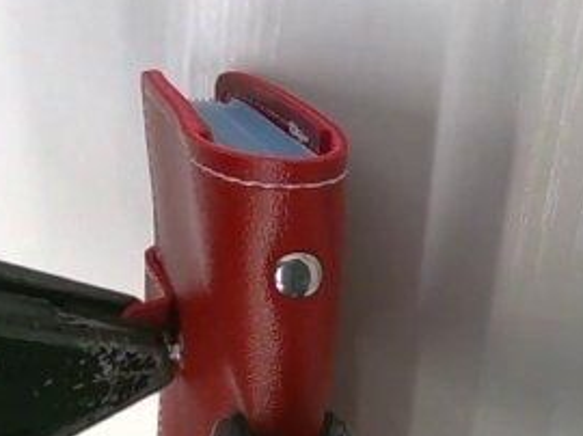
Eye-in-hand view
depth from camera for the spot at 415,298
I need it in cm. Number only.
15.3
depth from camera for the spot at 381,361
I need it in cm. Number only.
16.1
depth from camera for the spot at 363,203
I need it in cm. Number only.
16.0
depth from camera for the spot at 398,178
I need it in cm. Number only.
15.3
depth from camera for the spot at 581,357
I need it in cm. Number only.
12.9
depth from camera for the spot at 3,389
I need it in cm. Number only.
14.8
